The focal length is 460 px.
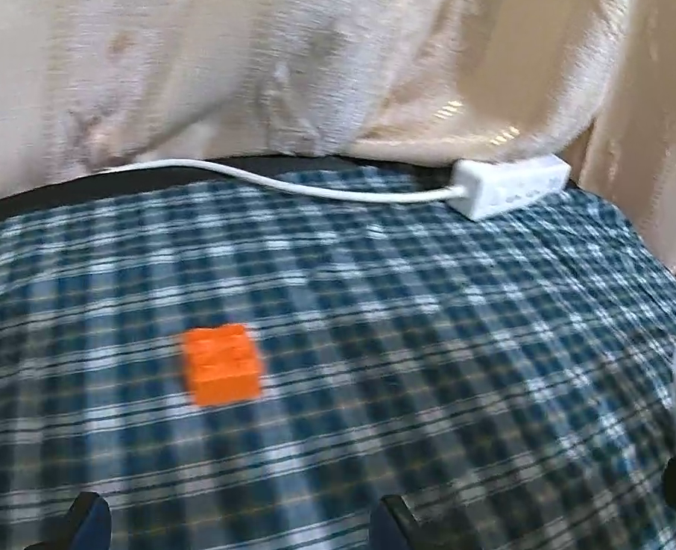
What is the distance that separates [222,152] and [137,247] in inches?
5.55

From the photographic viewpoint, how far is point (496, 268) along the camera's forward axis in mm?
333

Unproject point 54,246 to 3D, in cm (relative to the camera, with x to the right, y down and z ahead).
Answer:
(-19.4, -2.8, 27.8)

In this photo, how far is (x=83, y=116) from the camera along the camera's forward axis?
314 millimetres

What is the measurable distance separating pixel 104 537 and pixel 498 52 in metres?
0.461

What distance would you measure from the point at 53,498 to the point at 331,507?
117mm

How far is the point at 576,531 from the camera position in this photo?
173mm

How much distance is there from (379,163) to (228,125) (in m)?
0.143

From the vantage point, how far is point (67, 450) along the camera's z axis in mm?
163

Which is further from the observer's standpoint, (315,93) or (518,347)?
(315,93)

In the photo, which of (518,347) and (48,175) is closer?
(518,347)

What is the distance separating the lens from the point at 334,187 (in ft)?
1.283

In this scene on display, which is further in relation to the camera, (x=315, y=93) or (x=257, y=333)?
(x=315, y=93)

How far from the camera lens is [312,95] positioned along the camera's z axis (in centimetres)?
34.0

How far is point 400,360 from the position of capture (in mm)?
241

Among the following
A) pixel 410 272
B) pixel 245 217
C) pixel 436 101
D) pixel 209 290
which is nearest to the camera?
pixel 209 290

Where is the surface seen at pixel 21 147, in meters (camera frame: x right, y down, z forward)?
(-0.249, -0.122, 0.306)

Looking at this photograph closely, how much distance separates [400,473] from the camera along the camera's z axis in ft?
0.609

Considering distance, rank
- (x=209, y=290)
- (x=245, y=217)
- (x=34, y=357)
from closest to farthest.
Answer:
(x=34, y=357), (x=209, y=290), (x=245, y=217)

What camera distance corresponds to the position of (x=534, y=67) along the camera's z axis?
0.352m

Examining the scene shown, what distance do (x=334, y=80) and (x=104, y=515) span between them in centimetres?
31.9

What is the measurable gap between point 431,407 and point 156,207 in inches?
9.70

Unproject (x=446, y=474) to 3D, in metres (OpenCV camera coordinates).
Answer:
(0.052, 0.085, 0.189)
